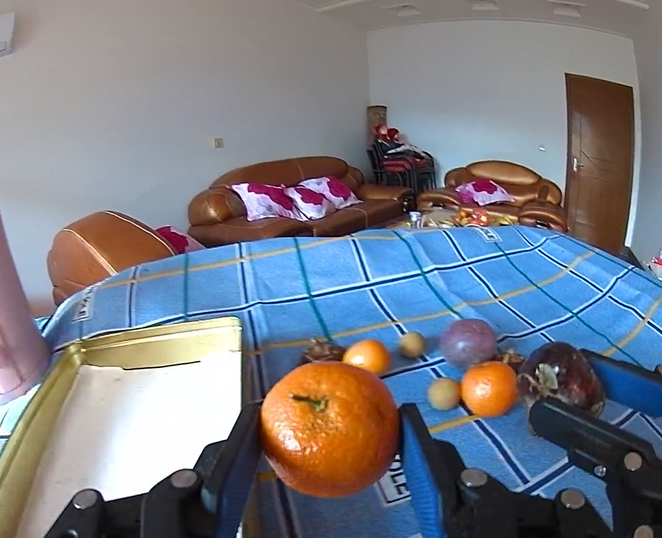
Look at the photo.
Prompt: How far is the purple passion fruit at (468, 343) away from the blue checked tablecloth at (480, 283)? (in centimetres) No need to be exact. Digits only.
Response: 20

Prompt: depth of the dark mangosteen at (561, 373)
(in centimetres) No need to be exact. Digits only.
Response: 10

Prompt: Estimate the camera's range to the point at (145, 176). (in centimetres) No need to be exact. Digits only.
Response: 229

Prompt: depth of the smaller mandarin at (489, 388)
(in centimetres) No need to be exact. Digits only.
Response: 22

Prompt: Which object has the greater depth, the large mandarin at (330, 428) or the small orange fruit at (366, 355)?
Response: small orange fruit

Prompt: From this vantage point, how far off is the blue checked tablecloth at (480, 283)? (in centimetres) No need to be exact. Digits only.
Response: 44

